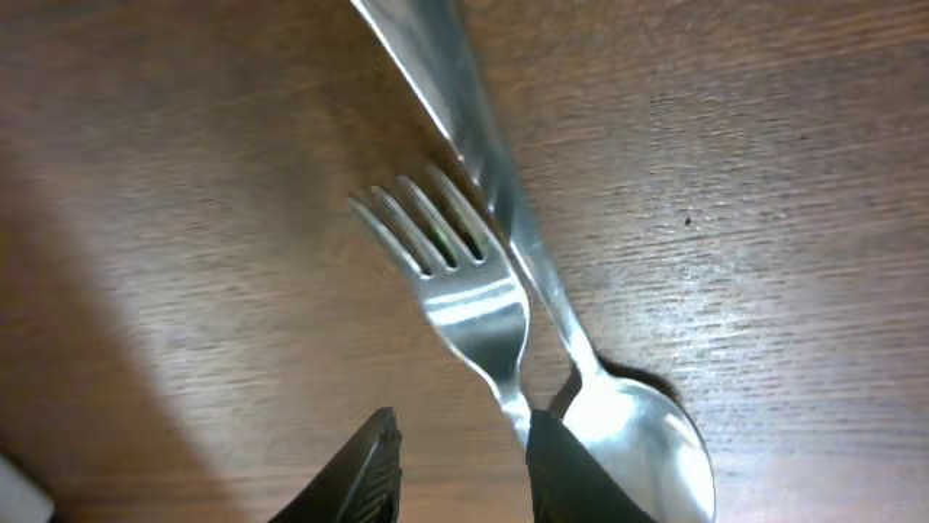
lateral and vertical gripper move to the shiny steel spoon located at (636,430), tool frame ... right 5.3 cm, down 3.4 cm
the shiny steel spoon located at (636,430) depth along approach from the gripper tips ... 3.5 cm
